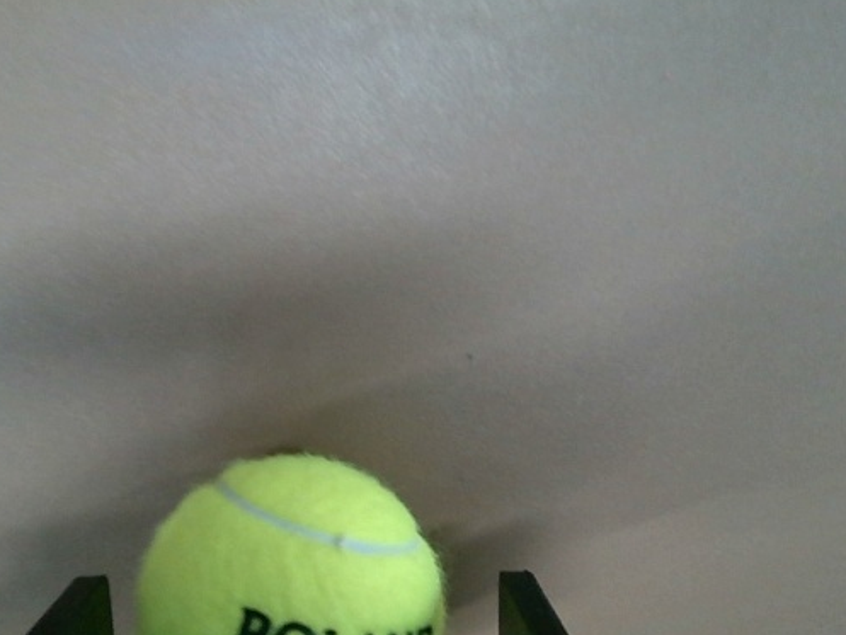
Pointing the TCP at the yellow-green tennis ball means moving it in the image up.
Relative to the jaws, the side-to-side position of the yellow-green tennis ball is 1 millimeter left.
